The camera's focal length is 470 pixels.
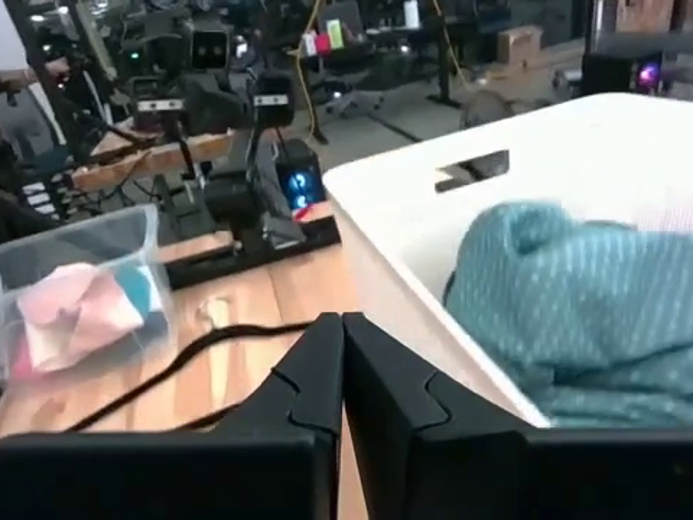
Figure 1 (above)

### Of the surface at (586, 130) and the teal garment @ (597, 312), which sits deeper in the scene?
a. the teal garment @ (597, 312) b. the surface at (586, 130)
b.

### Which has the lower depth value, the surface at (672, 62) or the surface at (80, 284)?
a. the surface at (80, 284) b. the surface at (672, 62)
a.

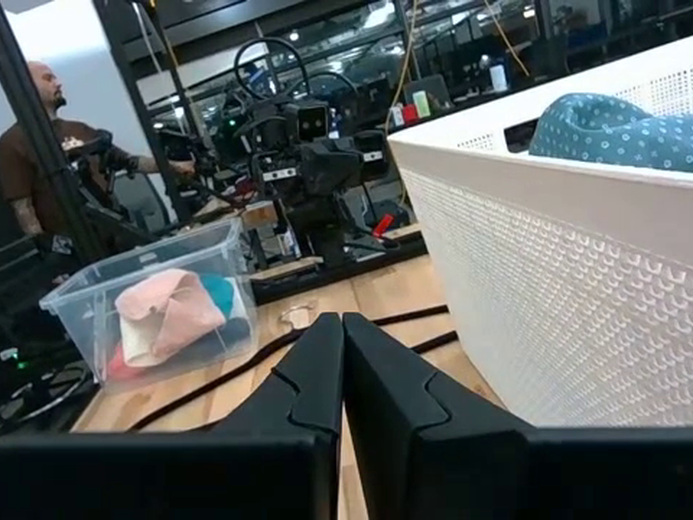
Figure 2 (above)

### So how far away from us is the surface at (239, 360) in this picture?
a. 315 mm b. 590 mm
b.

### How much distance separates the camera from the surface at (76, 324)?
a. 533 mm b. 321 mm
a.

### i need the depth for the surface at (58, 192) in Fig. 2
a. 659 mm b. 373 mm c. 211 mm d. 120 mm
a.

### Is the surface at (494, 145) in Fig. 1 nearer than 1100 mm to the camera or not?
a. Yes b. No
a.

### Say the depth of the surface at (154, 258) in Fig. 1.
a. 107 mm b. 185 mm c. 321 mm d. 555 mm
d.

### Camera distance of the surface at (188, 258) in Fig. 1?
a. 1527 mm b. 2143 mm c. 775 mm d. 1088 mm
c.

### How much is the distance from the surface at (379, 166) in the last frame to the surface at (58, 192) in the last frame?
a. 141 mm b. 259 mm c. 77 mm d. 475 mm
d.

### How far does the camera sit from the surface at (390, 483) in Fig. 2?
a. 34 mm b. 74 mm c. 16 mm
b.

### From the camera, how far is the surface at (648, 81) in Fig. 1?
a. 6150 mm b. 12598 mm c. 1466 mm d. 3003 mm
d.

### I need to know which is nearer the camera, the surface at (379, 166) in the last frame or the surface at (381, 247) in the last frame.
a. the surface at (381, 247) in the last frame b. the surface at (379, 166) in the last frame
b.

